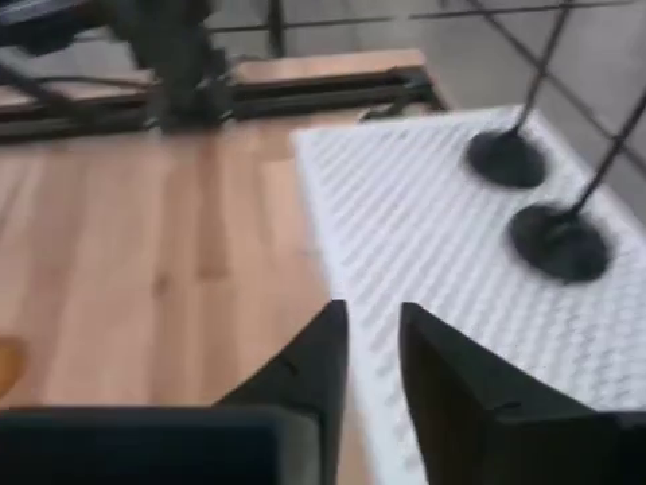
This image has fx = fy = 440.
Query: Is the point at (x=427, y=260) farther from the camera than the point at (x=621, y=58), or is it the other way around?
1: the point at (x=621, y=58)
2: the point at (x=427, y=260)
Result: 1
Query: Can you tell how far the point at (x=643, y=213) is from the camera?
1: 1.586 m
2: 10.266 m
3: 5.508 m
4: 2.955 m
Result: 1
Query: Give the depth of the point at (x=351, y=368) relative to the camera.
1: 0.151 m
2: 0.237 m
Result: 2
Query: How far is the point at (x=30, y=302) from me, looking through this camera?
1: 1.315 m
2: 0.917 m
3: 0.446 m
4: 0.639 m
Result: 3
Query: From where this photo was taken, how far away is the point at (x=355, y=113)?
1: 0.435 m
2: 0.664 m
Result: 2
